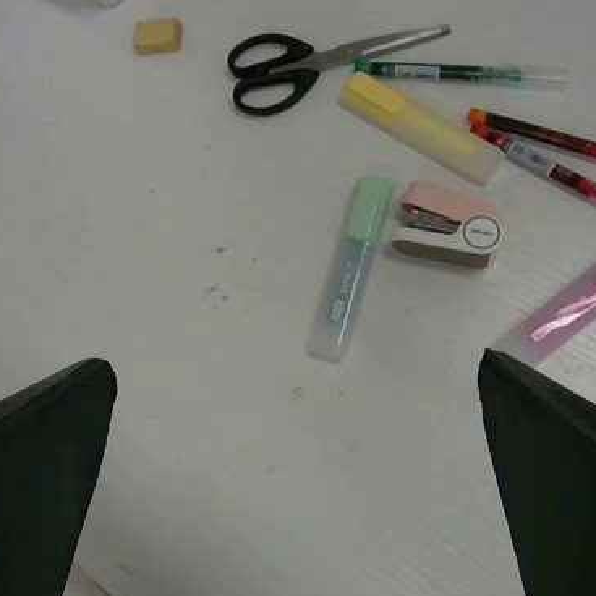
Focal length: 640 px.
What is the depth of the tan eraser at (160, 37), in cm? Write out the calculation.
Actual span ~ 3.7 cm
Opposite edges: (133, 37), (180, 37)
Apparent span = 180 - 133 = 47 px
Distance = focal length * actual span / apparent span = 640 * 3.7 / 47 = 50.4 cm
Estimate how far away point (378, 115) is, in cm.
42.1
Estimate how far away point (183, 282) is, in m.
0.423
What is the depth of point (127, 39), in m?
0.491
